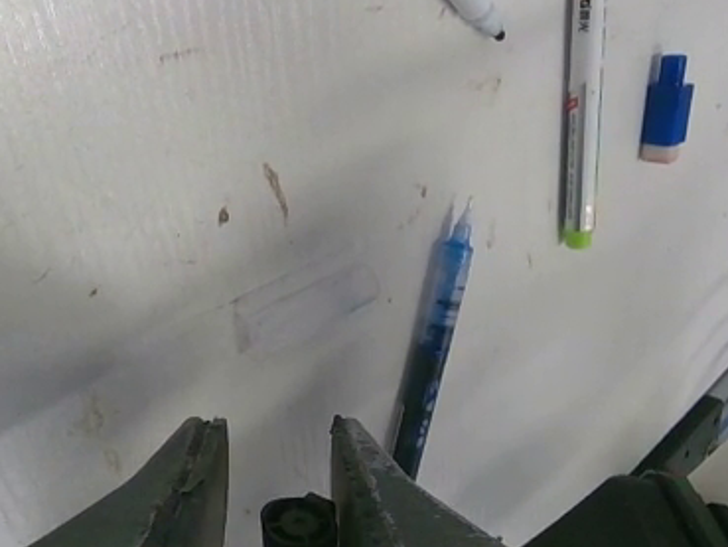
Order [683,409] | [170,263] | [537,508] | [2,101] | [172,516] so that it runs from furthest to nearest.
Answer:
1. [683,409]
2. [537,508]
3. [170,263]
4. [2,101]
5. [172,516]

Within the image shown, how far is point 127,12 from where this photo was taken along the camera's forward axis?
0.146m

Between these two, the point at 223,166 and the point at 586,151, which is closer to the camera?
the point at 223,166

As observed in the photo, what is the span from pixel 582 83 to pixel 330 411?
5.39 inches

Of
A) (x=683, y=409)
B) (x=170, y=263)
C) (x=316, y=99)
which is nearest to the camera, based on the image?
(x=170, y=263)

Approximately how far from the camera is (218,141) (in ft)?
0.552

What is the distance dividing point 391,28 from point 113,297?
98 mm

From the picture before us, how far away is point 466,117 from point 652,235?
16.0 centimetres

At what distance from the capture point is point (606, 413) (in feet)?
1.230

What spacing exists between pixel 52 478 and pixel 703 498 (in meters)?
0.142

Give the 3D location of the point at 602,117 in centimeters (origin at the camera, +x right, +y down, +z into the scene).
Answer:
(8.5, -5.6, 29.6)

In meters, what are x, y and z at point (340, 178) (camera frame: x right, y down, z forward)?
(-0.006, -0.024, 0.200)

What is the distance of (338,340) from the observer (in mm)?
214

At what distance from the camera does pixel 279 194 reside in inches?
7.28

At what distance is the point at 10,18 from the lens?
0.424ft

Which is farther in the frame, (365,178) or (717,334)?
(717,334)

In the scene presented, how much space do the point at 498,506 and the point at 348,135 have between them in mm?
184

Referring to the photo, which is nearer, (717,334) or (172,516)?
(172,516)

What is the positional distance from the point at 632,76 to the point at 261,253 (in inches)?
7.23

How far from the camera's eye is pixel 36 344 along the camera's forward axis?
0.478 feet

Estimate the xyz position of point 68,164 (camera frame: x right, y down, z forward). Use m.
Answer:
(-0.056, -0.021, 0.143)

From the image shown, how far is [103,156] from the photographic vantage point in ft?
0.485

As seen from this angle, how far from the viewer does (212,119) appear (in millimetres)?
166
